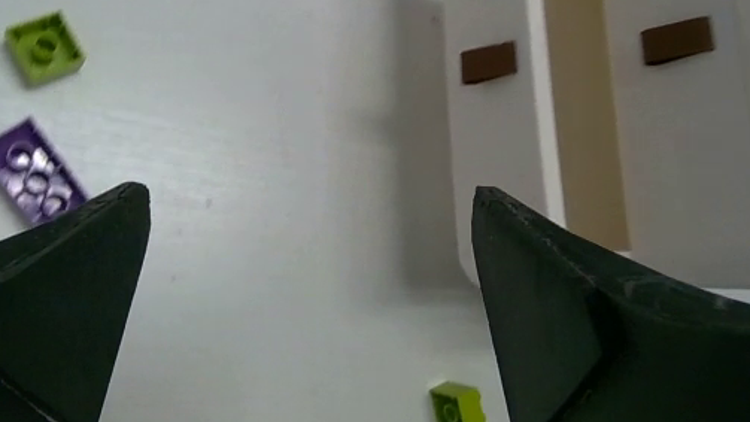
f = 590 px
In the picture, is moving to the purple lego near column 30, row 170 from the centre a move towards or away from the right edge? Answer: away from
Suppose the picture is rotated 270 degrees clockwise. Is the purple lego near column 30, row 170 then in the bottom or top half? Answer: bottom
